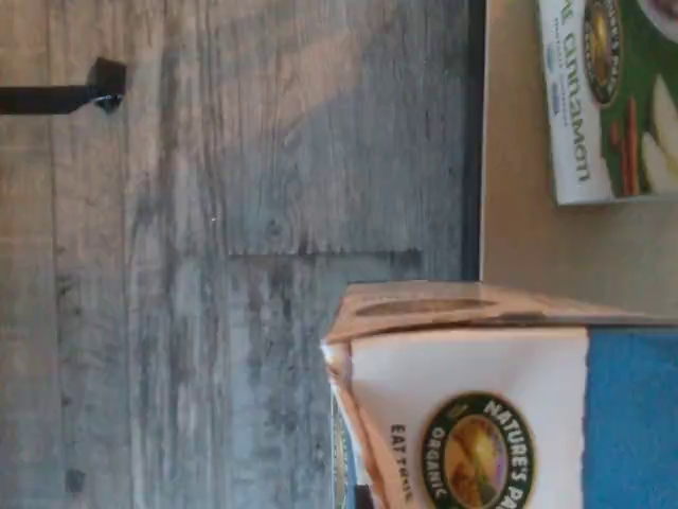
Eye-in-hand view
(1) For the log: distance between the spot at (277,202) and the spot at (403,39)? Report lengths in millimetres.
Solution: approx. 135 mm
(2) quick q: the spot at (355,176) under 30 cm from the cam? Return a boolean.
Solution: false
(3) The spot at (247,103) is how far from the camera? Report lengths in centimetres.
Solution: approx. 42.6 cm
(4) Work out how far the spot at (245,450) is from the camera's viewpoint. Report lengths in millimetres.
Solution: approx. 437 mm
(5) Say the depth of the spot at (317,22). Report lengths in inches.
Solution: approx. 16.6 in
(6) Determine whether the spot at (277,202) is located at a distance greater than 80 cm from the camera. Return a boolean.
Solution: false
